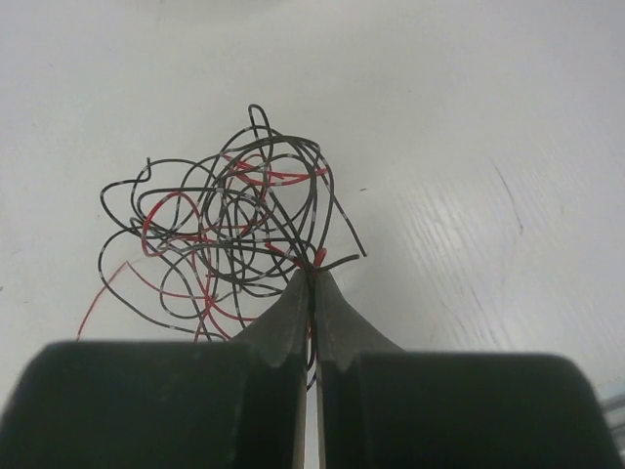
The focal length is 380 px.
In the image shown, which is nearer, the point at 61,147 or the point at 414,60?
the point at 414,60

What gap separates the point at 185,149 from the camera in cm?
31.5

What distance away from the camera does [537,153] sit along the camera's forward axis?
0.893 ft

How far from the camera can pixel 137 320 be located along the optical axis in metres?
0.310

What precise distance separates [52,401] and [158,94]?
0.341 m

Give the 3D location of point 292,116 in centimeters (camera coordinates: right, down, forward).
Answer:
(-2.0, -9.4, 30.2)

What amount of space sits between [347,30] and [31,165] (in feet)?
0.992

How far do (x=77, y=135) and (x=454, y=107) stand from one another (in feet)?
1.047

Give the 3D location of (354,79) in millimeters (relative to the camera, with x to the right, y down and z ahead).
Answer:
(29, -121, 297)

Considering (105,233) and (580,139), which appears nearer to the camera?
(580,139)

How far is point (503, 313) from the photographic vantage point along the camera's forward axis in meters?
0.266

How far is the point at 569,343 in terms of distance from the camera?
0.257m

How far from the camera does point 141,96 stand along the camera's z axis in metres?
0.325

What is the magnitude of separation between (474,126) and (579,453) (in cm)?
28.7

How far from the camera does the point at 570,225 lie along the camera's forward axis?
0.265 m

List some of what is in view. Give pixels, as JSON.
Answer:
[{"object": "ball", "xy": [220, 230]}]

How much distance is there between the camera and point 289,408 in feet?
0.176

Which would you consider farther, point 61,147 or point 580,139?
point 61,147
